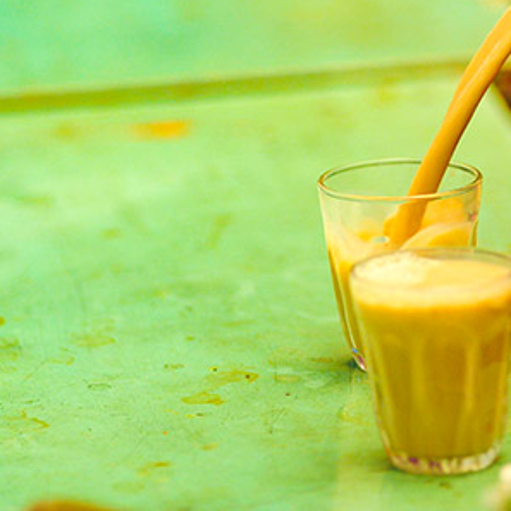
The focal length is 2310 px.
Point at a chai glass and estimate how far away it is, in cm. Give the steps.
Location: (439, 353)
Endpoints: (434, 248), (444, 474)
Apparent size = √((444 − 434)² + (474 − 248)²) = 226 px
True size ≈ 8.0 cm
Depth = focal length × true size / apparent size = 2310 × 8.0 / 226 = 81.8 cm
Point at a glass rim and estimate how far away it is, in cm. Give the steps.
Location: (394, 198)
Endpoints: (317, 183), (482, 181)
Apparent size = √((482 − 317)² + (183 − 181)²) = 165 px
True size ≈ 6.6 cm
Depth = focal length × true size / apparent size = 2310 × 6.6 / 165 = 92.4 cm
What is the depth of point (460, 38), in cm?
135.6
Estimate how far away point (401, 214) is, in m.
0.899
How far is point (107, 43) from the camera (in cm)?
135.2
